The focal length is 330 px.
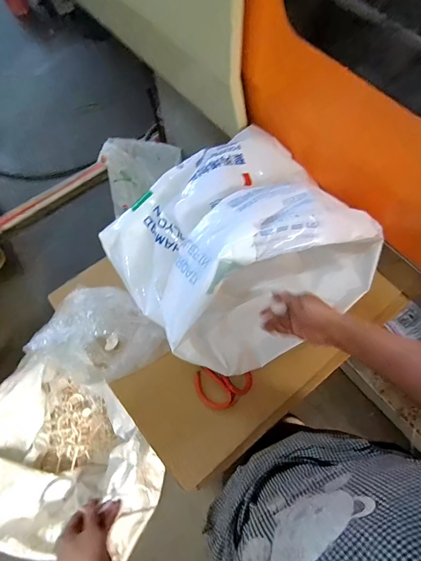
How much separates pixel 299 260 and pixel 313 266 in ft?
0.103

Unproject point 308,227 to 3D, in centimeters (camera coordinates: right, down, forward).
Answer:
(14.4, -7.6, 48.9)

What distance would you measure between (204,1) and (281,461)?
0.706m

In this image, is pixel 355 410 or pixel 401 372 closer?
pixel 401 372

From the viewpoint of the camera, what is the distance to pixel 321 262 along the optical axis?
660mm

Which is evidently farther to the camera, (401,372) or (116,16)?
(116,16)

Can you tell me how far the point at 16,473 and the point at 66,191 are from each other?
4.123 ft

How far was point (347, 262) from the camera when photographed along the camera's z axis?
63.9 centimetres

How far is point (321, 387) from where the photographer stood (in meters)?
1.269

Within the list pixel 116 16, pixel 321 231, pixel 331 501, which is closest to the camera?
pixel 331 501

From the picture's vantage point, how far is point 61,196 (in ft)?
5.501

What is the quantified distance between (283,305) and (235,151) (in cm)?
28.9

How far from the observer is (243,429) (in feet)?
1.991

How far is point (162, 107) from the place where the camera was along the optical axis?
125.2cm

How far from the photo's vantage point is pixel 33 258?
59.37 inches

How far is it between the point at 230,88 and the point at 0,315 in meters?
1.290

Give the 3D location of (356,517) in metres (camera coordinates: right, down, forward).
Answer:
(0.113, 0.182, 0.238)

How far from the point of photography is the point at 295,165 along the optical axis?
0.648 meters

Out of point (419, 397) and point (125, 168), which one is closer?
point (419, 397)

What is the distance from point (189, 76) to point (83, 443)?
1172mm

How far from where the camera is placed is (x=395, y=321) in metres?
1.100

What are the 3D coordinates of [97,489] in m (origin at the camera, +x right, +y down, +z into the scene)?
(-0.387, 0.716, 1.081)

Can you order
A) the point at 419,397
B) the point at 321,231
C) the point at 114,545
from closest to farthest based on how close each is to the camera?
the point at 419,397
the point at 321,231
the point at 114,545
